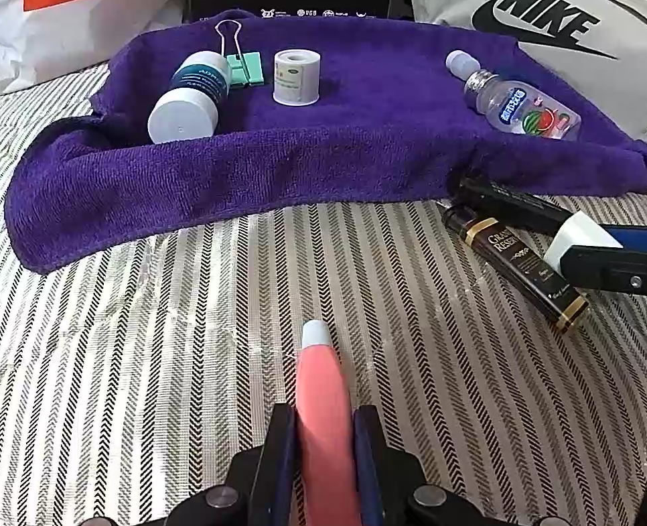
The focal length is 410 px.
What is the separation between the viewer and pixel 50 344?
13.4 centimetres

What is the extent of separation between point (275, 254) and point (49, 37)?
0.328 m

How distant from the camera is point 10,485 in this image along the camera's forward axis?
9.5 cm

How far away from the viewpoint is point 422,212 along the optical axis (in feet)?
0.640

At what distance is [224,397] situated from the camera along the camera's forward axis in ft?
0.415

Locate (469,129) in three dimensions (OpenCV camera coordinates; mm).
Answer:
(68, -65, 180)

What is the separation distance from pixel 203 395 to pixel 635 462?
165 mm

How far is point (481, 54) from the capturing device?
328 millimetres

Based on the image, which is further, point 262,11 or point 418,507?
point 262,11

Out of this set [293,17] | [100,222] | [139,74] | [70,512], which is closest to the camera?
[70,512]

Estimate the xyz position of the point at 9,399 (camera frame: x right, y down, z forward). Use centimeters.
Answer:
(-12.1, 4.8, 11.7)

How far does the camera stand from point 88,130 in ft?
0.554

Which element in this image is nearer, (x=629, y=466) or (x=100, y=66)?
(x=629, y=466)

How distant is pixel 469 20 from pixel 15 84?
458 millimetres

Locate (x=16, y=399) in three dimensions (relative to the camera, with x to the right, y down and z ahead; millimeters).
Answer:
(-117, 48, 117)

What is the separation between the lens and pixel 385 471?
8.2 cm

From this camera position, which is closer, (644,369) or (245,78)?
(644,369)

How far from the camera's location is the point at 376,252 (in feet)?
0.576

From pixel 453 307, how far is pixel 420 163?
69mm

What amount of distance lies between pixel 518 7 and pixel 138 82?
0.339 metres

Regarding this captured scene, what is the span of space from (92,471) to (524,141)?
231 millimetres

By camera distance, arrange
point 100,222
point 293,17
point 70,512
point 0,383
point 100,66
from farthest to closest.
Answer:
point 100,66 > point 293,17 > point 100,222 > point 0,383 > point 70,512

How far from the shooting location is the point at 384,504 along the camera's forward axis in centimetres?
7.0
